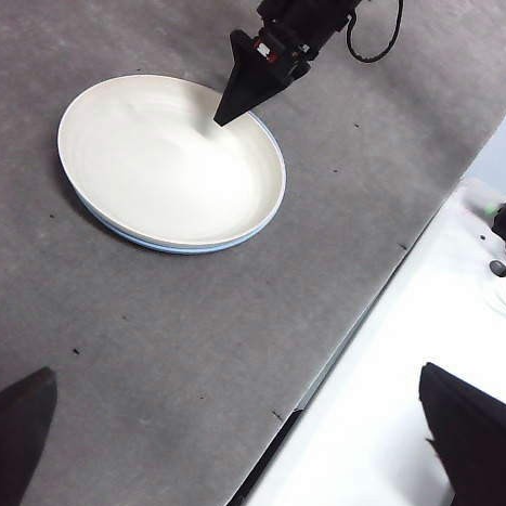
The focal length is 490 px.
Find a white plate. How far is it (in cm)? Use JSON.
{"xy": [169, 160], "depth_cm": 46.6}
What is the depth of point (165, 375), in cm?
37.1
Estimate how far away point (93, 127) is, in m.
0.449
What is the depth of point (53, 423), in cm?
33.8
